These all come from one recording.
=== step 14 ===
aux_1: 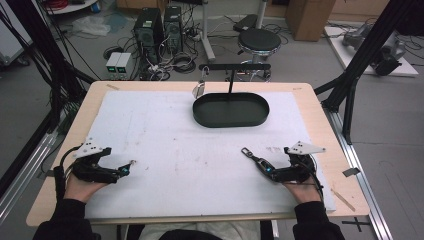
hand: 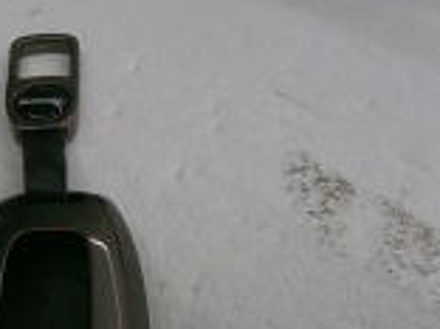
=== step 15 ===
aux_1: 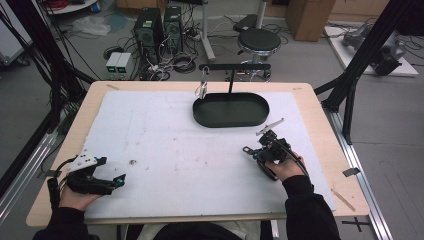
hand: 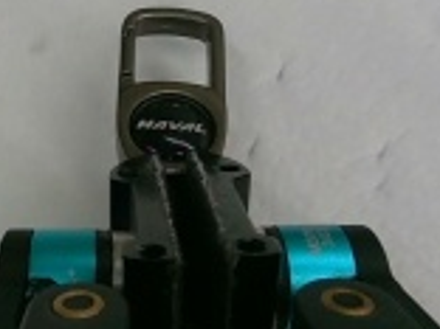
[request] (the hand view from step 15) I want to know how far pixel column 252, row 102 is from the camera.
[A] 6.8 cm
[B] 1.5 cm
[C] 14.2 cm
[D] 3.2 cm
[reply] [C]
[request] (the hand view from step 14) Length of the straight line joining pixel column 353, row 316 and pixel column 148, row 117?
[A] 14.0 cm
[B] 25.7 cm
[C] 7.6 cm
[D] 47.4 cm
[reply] [C]
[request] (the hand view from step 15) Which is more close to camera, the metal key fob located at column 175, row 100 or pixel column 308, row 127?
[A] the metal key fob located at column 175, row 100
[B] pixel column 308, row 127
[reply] [A]
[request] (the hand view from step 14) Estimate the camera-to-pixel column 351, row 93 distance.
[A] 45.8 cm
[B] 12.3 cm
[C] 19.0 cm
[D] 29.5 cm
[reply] [C]
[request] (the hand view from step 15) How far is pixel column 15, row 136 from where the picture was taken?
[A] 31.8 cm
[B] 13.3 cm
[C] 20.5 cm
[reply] [B]
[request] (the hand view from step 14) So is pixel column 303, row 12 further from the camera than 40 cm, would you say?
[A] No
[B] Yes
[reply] [A]
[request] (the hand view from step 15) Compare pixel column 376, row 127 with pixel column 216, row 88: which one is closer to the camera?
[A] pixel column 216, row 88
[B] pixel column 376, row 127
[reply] [A]
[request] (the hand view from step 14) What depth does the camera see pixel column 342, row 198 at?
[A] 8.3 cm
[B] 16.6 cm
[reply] [B]
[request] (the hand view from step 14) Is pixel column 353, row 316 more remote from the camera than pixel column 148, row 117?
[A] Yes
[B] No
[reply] [B]
